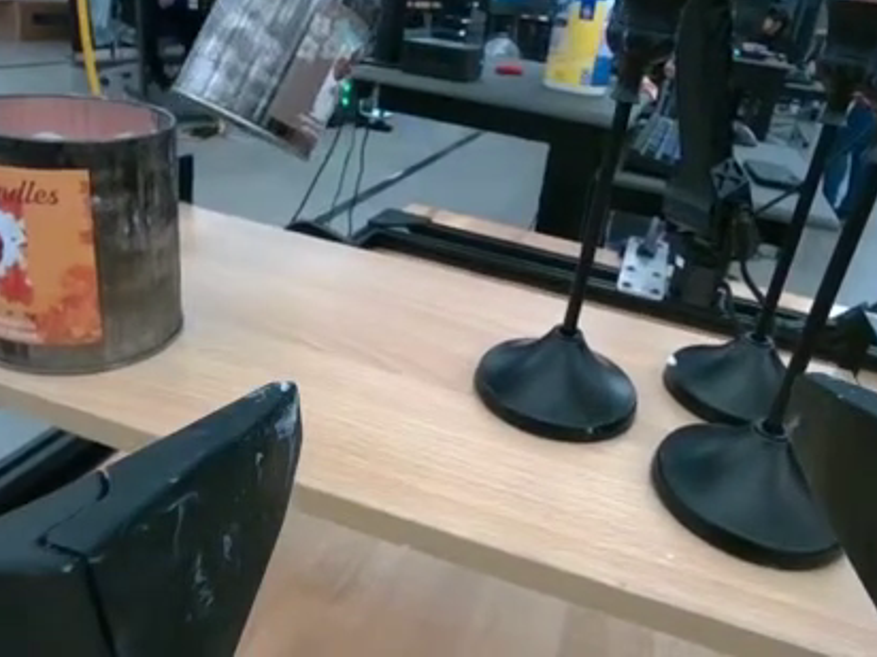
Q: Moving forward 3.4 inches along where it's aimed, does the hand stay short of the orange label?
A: Yep
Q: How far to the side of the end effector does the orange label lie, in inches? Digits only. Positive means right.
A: -6.2
